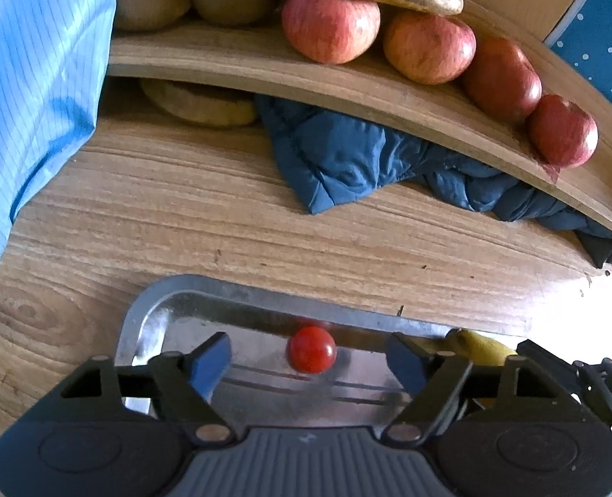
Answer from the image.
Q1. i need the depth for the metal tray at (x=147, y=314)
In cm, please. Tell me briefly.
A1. The estimated depth of the metal tray at (x=147, y=314) from the camera is 15.8 cm.

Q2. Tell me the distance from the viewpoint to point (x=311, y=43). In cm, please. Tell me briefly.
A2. Measured from the camera, point (x=311, y=43) is 16.9 cm away.

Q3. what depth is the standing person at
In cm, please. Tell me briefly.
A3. I don't see a standing person.

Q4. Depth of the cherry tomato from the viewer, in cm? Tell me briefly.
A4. The estimated depth of the cherry tomato from the camera is 16.7 cm.

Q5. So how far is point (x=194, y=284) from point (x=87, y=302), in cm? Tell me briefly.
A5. As the crow flies, point (x=194, y=284) to point (x=87, y=302) is 7.4 cm.

